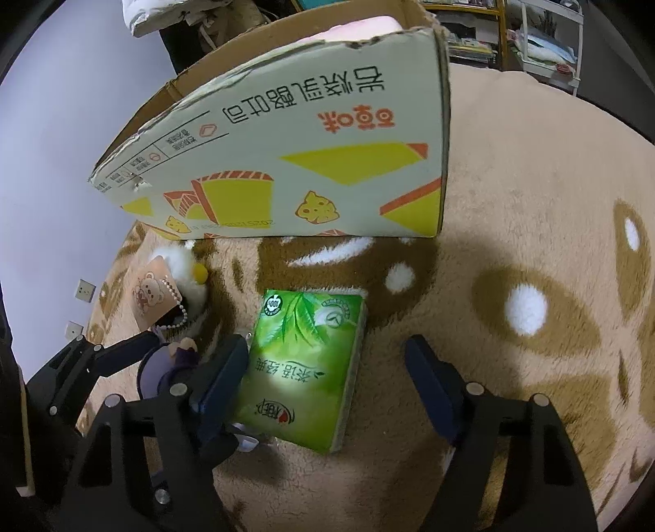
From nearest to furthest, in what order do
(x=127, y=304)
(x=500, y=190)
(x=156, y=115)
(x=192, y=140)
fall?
1. (x=192, y=140)
2. (x=500, y=190)
3. (x=156, y=115)
4. (x=127, y=304)

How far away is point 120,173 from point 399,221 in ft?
0.562

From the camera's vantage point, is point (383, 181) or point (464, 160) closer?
point (383, 181)

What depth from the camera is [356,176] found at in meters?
0.100

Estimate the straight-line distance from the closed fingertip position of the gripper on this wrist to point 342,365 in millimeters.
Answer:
26

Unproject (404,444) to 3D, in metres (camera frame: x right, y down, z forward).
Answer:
(0.039, 0.087, 0.101)

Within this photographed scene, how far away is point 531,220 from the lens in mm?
115

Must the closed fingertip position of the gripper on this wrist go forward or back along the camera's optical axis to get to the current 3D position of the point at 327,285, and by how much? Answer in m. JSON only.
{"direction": "forward", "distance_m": 0.021}

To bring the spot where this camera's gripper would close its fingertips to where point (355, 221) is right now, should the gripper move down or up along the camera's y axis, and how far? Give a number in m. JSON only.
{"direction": "up", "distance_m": 0.064}

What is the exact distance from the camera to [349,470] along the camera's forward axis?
0.341 ft

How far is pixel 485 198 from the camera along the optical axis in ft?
0.433

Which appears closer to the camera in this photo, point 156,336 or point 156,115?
point 156,336

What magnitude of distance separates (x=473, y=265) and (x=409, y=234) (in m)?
0.041

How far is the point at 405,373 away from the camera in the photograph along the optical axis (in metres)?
0.115

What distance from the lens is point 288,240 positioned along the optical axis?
172 mm

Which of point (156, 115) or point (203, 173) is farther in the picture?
point (156, 115)

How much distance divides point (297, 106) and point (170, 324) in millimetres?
163

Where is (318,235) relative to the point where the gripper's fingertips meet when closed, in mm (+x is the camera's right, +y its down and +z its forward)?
(-6, -59, 27)

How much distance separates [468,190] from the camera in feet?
0.454

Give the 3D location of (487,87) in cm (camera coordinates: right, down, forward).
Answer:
(17.1, -19.7, 17.3)

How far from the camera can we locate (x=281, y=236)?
17.6 cm

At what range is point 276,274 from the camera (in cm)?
16.6

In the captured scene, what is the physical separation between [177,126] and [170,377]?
0.410 ft

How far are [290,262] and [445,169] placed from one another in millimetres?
112

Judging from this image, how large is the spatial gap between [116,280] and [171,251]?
0.787 ft

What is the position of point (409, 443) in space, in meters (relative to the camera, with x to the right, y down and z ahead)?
(0.042, 0.086, 0.100)

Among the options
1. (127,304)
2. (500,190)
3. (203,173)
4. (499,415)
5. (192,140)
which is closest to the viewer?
(499,415)
